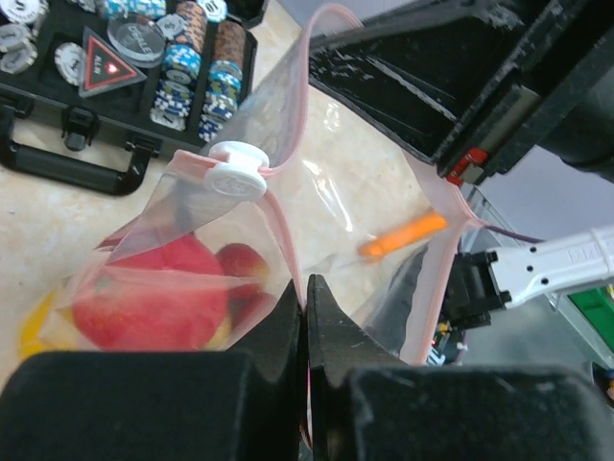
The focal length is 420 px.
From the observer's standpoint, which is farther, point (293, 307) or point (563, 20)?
point (563, 20)

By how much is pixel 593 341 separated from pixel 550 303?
12.5 centimetres

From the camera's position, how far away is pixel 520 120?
157 millimetres

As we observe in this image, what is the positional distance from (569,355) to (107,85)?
2.774 feet

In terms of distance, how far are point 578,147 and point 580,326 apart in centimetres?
78.5

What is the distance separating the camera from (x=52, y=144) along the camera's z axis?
1.387 ft

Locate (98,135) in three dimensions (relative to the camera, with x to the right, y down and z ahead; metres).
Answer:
(-0.217, -0.098, 0.430)

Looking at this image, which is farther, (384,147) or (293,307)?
(384,147)

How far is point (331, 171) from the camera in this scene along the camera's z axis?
60.2 cm

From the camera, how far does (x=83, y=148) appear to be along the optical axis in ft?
1.355

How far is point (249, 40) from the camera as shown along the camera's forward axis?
0.549 metres

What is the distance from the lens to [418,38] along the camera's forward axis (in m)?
0.166

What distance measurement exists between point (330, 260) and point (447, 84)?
38.7cm

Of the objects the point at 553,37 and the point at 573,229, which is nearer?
the point at 553,37

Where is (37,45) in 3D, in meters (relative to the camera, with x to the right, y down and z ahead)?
(-0.263, -0.180, 0.400)

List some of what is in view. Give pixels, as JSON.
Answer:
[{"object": "white slider", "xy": [237, 178]}, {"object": "pink zipper", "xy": [278, 226]}]

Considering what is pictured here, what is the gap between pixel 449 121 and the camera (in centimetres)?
17.9

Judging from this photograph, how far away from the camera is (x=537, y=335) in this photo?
72.3cm
